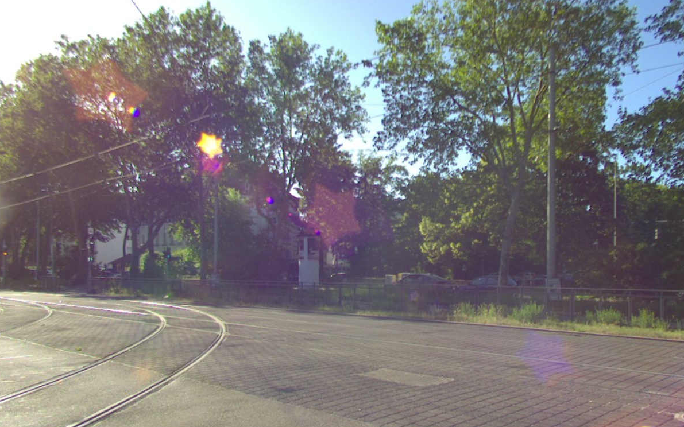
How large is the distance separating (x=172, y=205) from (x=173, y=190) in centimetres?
839

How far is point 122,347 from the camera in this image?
1003cm

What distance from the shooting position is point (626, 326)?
12.3 m

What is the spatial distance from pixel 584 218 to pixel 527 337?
3618cm

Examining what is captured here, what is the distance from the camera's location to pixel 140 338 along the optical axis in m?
11.5

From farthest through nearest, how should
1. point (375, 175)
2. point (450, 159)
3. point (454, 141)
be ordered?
point (375, 175) > point (450, 159) > point (454, 141)

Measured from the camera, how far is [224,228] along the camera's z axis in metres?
66.0

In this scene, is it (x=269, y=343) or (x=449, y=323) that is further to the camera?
(x=449, y=323)

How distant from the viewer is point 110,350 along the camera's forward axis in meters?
9.73

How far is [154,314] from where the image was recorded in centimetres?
1792

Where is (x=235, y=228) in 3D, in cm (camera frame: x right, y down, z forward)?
(-1234, 181, 6741)

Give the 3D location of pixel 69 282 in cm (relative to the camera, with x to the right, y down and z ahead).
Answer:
(-2530, 624, 5397)

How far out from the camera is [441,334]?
38.9ft

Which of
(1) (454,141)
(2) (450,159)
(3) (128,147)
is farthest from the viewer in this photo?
(3) (128,147)

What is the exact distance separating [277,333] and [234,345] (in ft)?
6.15

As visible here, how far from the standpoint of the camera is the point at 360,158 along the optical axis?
6073 centimetres

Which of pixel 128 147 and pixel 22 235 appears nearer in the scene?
pixel 128 147

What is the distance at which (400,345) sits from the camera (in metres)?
10.0

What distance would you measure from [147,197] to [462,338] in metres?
35.2

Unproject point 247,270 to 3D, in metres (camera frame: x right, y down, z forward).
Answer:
(-6.54, 3.86, 39.94)

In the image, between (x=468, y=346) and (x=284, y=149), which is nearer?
(x=468, y=346)

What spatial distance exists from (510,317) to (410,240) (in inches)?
1687

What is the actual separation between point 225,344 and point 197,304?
44.0ft
